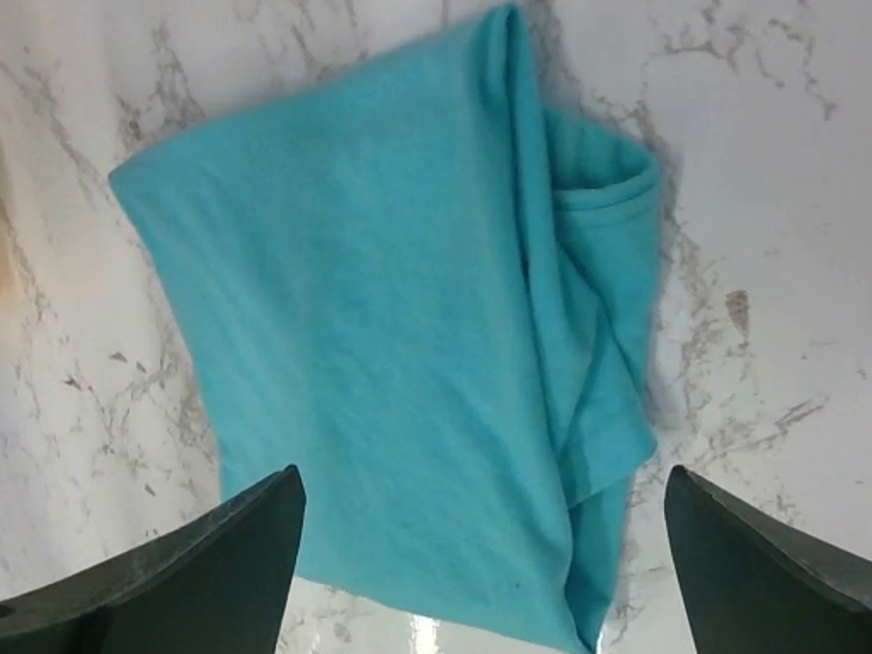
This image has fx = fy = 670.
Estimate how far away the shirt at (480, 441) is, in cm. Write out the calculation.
Actual size ≈ 23.5 cm
Opposite edges: (346, 71), (556, 647)
Apparent size = √((556 - 346)² + (647 - 71)²) = 613 px
Depth = focal length · actual size / apparent size = 670 · 23.5 / 613 = 25.7 cm
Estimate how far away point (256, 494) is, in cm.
12.7
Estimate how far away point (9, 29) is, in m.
0.35
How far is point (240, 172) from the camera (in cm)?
27.1
